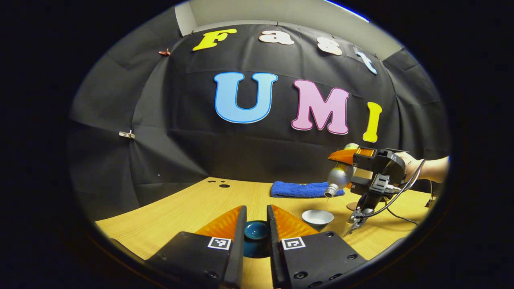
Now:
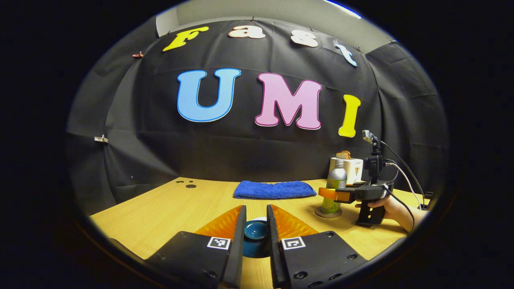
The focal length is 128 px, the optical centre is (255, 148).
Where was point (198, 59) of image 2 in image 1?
[233, 61]
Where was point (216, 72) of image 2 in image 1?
[254, 76]
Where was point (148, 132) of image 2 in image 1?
[180, 130]
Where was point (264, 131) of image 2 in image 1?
[298, 134]
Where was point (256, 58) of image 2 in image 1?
[290, 64]
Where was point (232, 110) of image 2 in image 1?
[270, 114]
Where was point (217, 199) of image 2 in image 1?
[253, 198]
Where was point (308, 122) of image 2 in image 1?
[338, 127]
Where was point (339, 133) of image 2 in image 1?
[364, 138]
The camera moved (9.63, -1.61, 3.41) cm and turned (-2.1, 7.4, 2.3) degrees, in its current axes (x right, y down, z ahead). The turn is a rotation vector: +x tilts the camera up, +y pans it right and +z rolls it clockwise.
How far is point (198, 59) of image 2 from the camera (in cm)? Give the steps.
Match in image 1: (233, 61)
Lens distortion: too large to triangulate
Estimated depth ≈ 49.9 cm
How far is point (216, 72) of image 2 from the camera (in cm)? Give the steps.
Match in image 1: (254, 76)
Lens distortion: too large to triangulate
Estimated depth ≈ 53.0 cm
